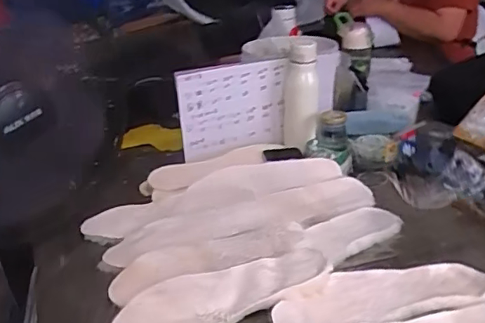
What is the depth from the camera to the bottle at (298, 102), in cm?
101.4
